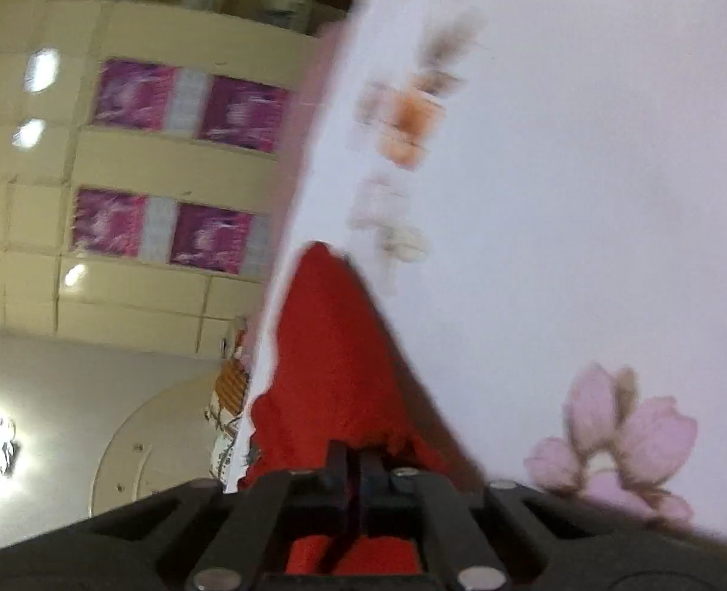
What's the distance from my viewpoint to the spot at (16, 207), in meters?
2.005 m
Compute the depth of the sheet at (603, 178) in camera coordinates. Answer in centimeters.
10.9 cm
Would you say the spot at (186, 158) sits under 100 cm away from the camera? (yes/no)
no
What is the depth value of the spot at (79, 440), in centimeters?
173.0 cm
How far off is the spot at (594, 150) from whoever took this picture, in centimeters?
11.3 cm
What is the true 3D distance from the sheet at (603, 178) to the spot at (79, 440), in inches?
88.5 in
